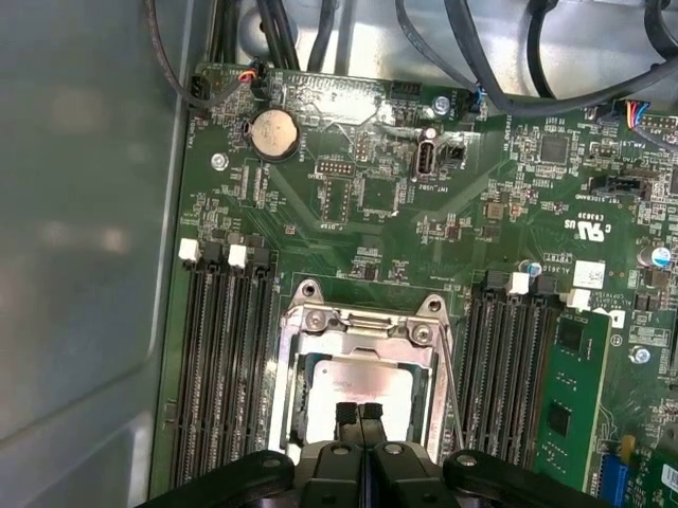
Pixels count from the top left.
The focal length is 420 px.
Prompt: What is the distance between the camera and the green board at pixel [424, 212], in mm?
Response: 185 millimetres from the camera.

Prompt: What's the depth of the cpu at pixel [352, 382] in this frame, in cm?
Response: 17.9 centimetres, roughly.

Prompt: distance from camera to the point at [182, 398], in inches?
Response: 7.4 inches from the camera.

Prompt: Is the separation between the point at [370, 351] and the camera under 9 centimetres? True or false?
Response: false

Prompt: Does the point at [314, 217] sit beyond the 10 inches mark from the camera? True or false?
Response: false

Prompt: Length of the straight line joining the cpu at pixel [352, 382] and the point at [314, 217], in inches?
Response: approx 2.9 inches

